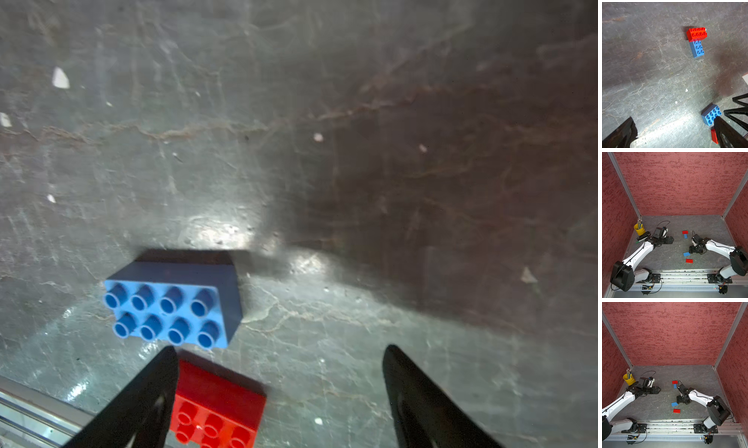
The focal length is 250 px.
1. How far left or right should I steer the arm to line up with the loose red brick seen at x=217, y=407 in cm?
left 3.6 centimeters
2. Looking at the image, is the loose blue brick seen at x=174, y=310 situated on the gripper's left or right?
left
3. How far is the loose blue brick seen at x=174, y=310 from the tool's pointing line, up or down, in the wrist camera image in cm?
up 0.3 centimeters
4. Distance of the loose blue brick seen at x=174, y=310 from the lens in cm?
11.3 centimeters
